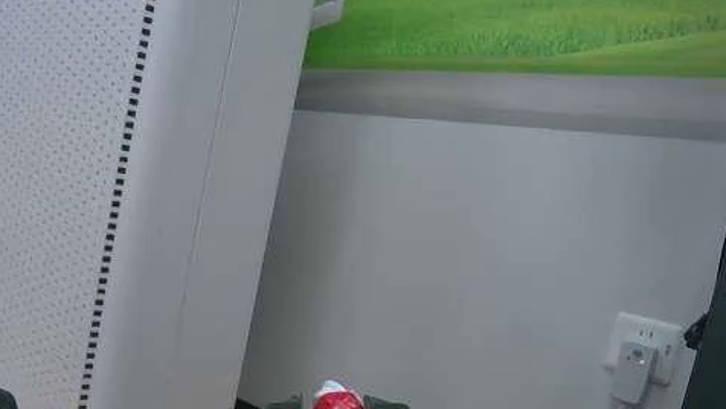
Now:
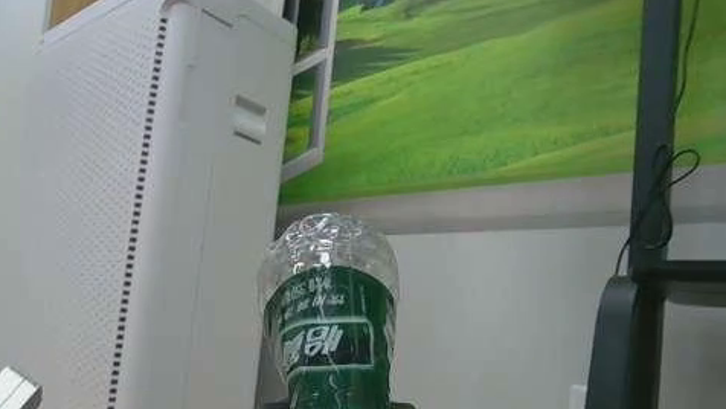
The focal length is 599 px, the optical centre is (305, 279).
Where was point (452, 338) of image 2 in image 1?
[483, 245]
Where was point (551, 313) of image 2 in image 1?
[608, 231]
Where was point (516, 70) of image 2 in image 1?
out of view
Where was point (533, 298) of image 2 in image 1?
[589, 212]
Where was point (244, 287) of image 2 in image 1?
[259, 165]
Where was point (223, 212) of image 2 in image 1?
[245, 68]
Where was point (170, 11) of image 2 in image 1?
out of view
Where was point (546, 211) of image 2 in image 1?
[622, 113]
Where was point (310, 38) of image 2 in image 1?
out of view
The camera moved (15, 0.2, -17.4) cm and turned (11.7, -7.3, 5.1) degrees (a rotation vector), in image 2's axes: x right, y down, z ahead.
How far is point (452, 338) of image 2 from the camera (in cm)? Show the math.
Same point in image 1: (483, 245)
Lens distortion: small
Corrected for the turn = (483, 245) rotated by (-11.7, 7.3, -5.1) degrees = (573, 349)
Shift in x = 573 − 452 = 121 px
Pixels from centre = 573 − 305 = 268 px
Depth = (focal length × move right − pixels from centre × move ahead) / shift = (599 × 15 − 268 × (-17.4)) / 121 = (8985 − (-4663.2)) / 121 = 13648.2 / 121 = 112.8 cm
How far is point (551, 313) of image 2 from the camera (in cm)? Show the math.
Same point in image 1: (608, 231)
Lens distortion: small
Corrected for the turn = (608, 231) rotated by (-11.7, 7.3, -5.1) degrees = (711, 322)
Shift in x = 711 − 551 = 160 px
Pixels from centre = 711 − 305 = 406 px
Depth = (focal length × move right − pixels from centre × move ahead) / shift = (599 × 15 − 406 × (-17.4)) / 160 = (8985 − (-7064.4)) / 160 = 16049.4 / 160 = 100.3 cm
